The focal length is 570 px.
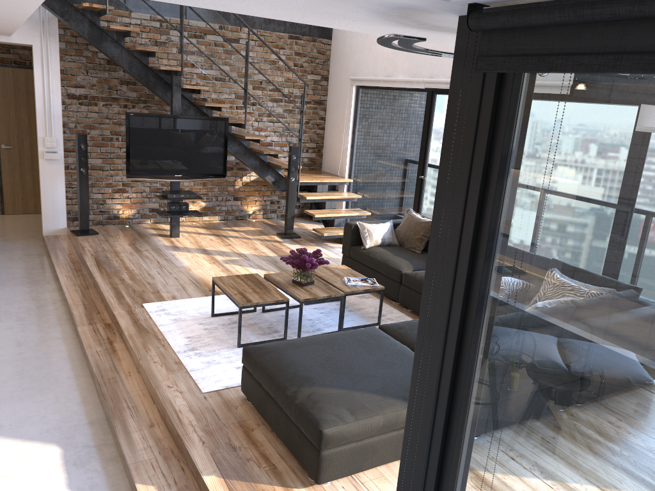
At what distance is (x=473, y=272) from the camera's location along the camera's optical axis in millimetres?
1270

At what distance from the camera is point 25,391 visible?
3801mm

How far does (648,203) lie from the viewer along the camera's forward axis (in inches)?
36.9

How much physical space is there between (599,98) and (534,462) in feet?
2.41

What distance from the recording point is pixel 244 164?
26.8 ft

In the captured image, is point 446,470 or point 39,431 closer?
point 446,470

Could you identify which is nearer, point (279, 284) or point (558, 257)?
point (558, 257)

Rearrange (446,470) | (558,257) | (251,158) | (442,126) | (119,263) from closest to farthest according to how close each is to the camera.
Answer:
(558,257), (446,470), (119,263), (442,126), (251,158)

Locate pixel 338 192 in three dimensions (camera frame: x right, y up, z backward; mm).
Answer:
(150, 874, -8060)

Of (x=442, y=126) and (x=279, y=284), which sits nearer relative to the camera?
(x=279, y=284)

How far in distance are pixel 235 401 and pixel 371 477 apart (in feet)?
3.39

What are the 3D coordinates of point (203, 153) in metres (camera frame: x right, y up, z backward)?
(-1.50, 1.22, -6.87)

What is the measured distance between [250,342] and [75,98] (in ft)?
14.3

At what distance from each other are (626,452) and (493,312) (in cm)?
37

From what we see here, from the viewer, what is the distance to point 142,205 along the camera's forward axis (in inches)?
300

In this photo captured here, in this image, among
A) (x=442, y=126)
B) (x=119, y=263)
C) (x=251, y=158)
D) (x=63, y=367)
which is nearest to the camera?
(x=63, y=367)

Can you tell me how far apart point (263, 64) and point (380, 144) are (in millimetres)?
1848

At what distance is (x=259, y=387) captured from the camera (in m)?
3.29

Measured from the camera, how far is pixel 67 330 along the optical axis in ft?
15.6

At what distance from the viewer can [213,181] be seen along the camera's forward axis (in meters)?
8.02

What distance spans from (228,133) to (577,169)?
6799 mm

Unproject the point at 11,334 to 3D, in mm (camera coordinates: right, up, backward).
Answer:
(-2566, -653, -4601)

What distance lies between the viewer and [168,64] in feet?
23.9
